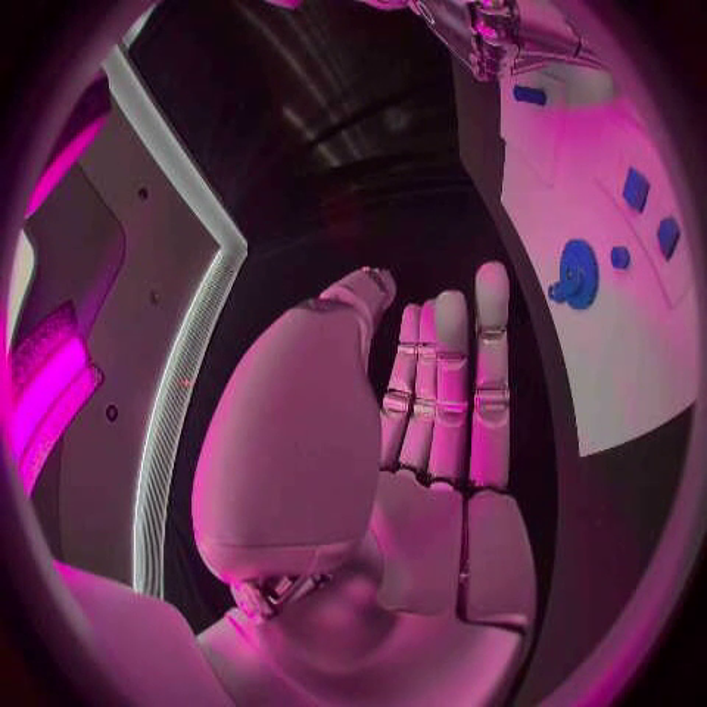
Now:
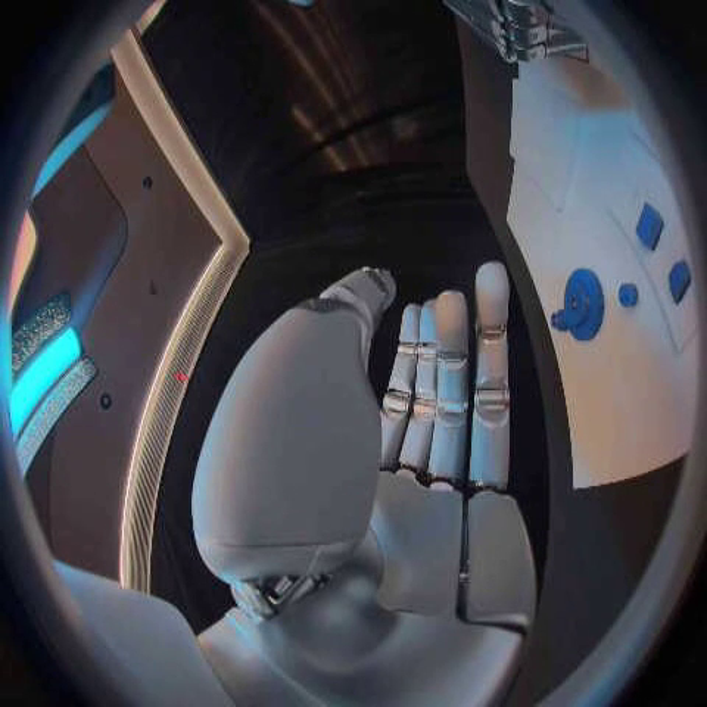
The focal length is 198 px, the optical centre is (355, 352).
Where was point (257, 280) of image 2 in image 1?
[256, 281]
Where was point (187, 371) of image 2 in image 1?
[192, 376]
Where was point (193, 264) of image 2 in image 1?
[192, 270]
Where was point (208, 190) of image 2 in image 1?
[204, 196]
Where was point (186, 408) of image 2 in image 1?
[191, 413]
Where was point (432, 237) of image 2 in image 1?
[429, 227]
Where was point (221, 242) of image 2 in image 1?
[219, 246]
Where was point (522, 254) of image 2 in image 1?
[517, 234]
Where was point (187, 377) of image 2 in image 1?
[192, 382]
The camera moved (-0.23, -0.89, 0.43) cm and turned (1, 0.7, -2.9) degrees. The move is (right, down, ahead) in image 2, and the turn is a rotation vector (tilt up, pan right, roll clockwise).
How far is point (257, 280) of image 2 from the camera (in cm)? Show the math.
In image 1: (256, 281)
Lens distortion: too large to triangulate
Depth ≈ 118.8 cm
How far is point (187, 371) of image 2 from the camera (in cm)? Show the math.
In image 1: (192, 376)
Lens distortion: too large to triangulate
Depth ≈ 109.0 cm
